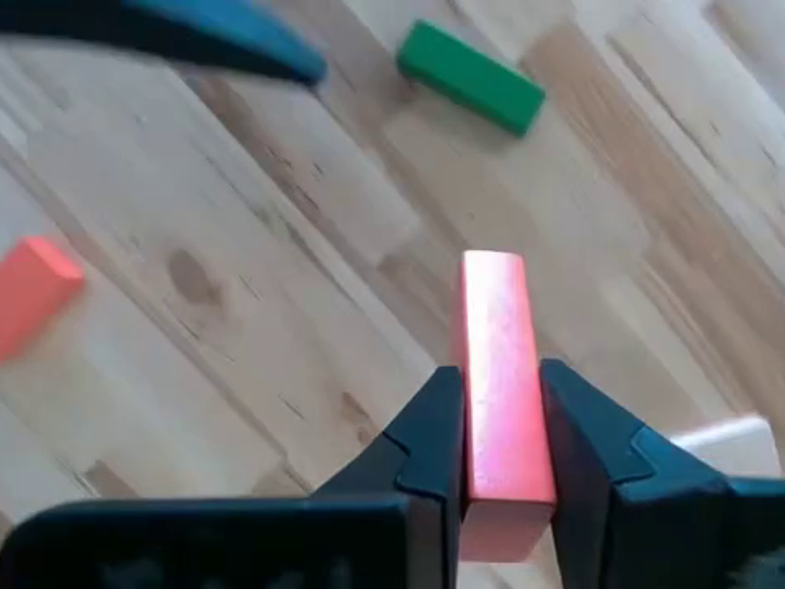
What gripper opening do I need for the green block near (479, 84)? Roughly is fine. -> About 0.03 m.
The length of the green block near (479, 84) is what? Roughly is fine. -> About 0.07 m.
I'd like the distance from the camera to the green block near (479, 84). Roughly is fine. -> About 0.26 m.
